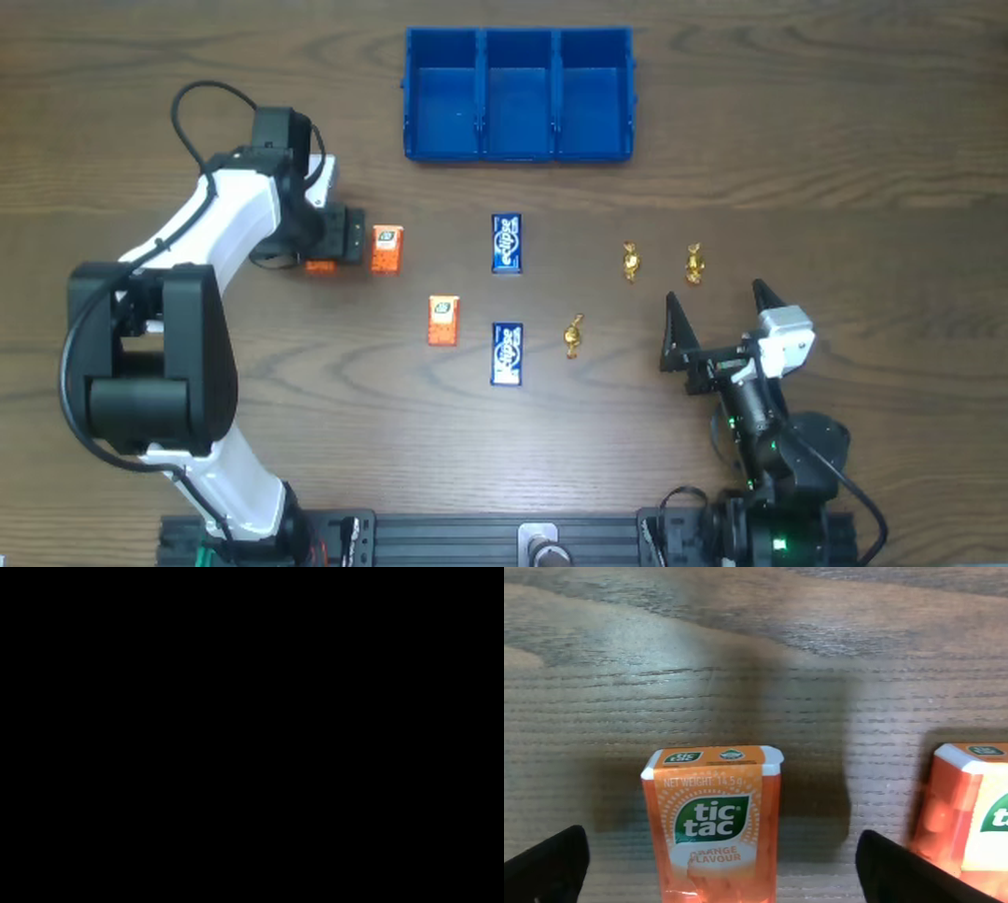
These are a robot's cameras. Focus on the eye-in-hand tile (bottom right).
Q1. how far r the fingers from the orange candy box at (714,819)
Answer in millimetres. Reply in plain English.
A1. From the end effector fingertips to the orange candy box at (714,819) it is 17 millimetres.

